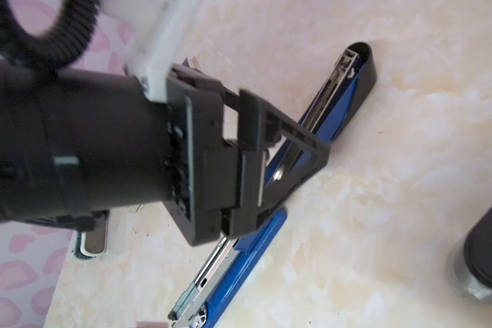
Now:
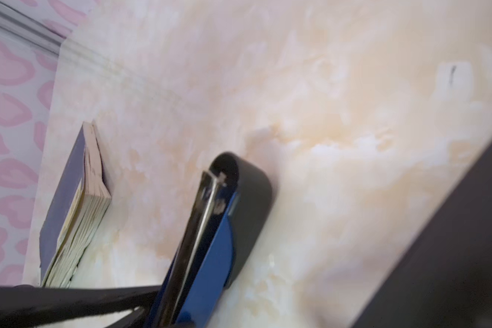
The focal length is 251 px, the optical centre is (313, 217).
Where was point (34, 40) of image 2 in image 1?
out of view
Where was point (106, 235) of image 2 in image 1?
hidden
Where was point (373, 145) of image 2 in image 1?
[476, 96]
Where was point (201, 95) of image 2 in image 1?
[325, 49]
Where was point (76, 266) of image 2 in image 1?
hidden
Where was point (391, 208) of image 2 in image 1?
[485, 135]
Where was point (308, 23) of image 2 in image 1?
[434, 10]
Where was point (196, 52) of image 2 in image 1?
[323, 16]
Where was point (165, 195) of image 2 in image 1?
hidden
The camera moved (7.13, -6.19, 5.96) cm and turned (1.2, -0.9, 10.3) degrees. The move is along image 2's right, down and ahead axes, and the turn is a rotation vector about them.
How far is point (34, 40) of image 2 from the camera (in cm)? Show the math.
In image 1: out of view, so can't triangulate
Estimated depth ≈ 47.2 cm
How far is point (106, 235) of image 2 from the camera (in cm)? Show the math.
In image 1: hidden, so can't triangulate
Estimated depth ≈ 25.2 cm
